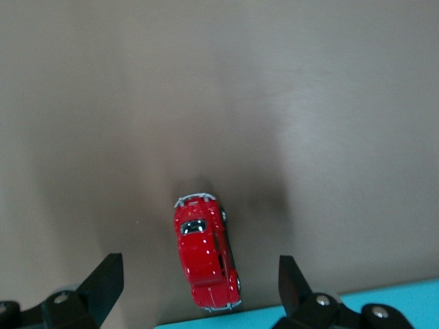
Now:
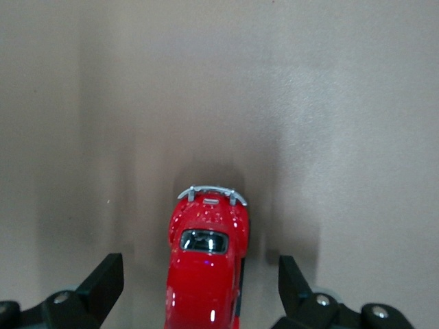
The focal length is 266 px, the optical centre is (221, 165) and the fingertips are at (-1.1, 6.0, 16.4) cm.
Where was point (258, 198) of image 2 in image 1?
[224, 192]
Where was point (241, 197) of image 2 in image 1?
[210, 195]
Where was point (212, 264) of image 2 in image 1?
[202, 238]
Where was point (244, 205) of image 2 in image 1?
[214, 199]
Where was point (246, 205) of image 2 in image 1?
[215, 199]
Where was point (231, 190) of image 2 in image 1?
[203, 193]
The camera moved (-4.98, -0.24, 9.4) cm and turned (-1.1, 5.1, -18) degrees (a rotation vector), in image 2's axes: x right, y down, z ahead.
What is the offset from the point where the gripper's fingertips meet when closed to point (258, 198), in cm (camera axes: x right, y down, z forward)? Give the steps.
Match in image 1: (224, 192)
Lens distortion: small
With the camera's turn undone = (224, 192) rotated by (1.1, -5.1, 18) degrees = (193, 183)
Disparity in x = 193 − 258 = -65 px
Pixels from centre = 193 − 221 = -28 px
Depth = (focal length × move right − pixels from centre × move ahead) ÷ disparity = (266 × (-4.98) − (-28) × 9.4) ÷ (-65) = (-1324.68 − (-263.2)) ÷ (-65) = -1061.48 ÷ (-65) = 16.3 cm
Right of the camera = (x − centre x) × depth ÷ focal length = (258 − 221) × 16.3 ÷ 266 = 2.3 cm
Down from the camera = (y − centre y) × depth ÷ focal length = (198 − 165) × 16.3 ÷ 266 = 2.0 cm
Offset = (right, down, depth) − fingertips = (2.3, 2.0, 16.3) − (-1.1, 6.0, 16.4) = (3.4, -4.0, -0.1) cm
If I closed now, would that point be between the fingertips? no
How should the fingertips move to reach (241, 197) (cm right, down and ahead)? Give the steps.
Match in image 1: (210, 195)
Lens distortion: small
With the camera's turn undone = (210, 195) rotated by (1.1, -5.1, 18) degrees = (179, 182)
Disparity in x = 179 − 241 = -62 px
Pixels from centre = 179 − 221 = -42 px
Depth = (focal length × move right − pixels from centre × move ahead) ÷ disparity = (266 × (-4.98) − (-42) × 9.4) ÷ (-62) = (-1324.68 − (-394.8)) ÷ (-62) = -929.88 ÷ (-62) = 15.0 cm
Right of the camera = (x − centre x) × depth ÷ focal length = (241 − 221) × 15.0 ÷ 266 = 1.1 cm
Down from the camera = (y − centre y) × depth ÷ focal length = (197 − 165) × 15.0 ÷ 266 = 1.8 cm
Offset = (right, down, depth) − fingertips = (1.1, 1.8, 15.0) − (-1.1, 6.0, 16.4) = (2.2, -4.2, -1.4) cm
If I closed now, would that point be between the fingertips? no
